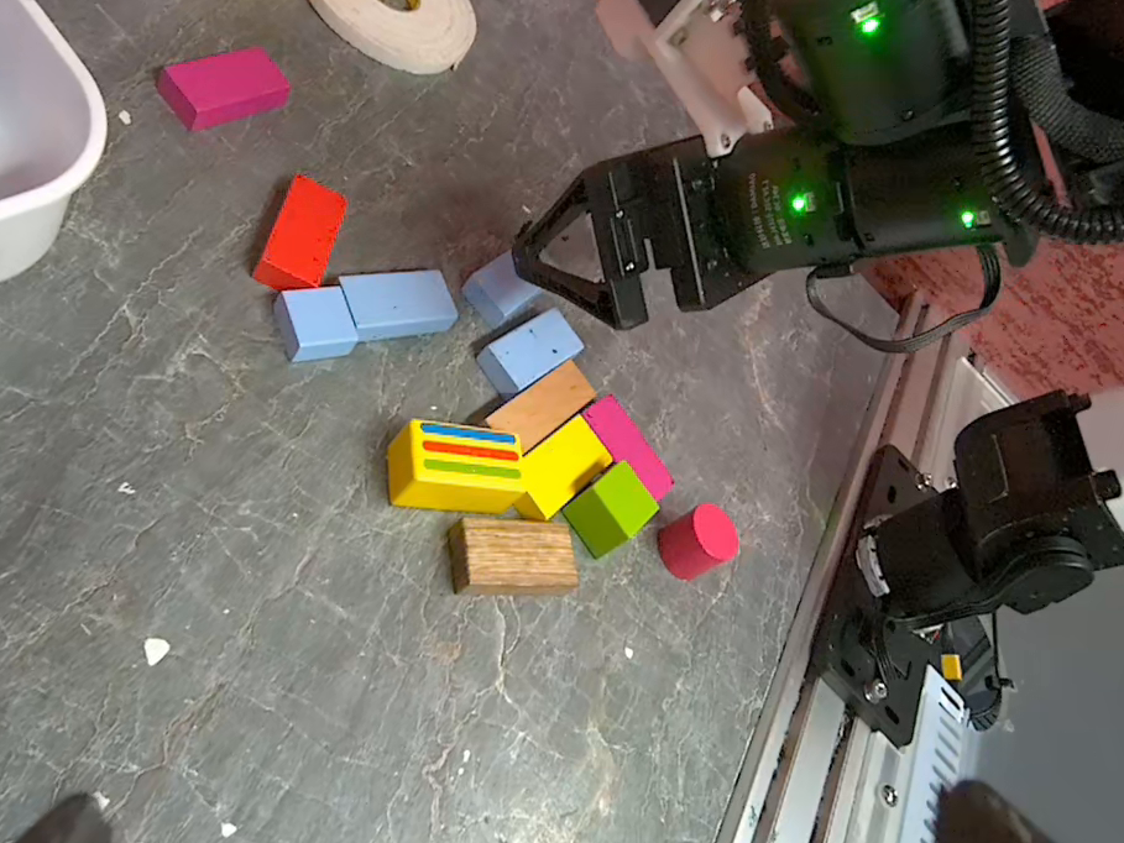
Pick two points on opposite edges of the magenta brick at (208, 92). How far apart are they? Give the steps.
Real size ≈ 6.3 cm
Edges: (166, 102), (283, 76)
Apparent size = √((283 − 166)² + (102 − 76)²) = 120 px
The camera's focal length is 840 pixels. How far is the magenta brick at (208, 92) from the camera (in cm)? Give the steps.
Depth = focal length × real size ÷ apparent size = 840 × 6.3 ÷ 120 = 44.1 cm
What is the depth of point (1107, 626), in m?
0.65
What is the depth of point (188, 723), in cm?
29.6
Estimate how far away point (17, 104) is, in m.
0.35
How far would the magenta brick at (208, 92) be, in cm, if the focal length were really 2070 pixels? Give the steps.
Depth = focal length × real size ÷ apparent size = 2070 × 6.3 ÷ 120 = 108.7 cm
